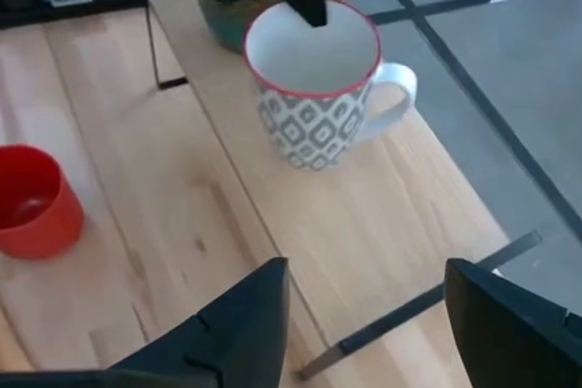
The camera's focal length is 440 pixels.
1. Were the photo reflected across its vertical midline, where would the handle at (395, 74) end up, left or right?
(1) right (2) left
2
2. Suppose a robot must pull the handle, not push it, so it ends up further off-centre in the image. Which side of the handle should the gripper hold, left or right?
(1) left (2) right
2
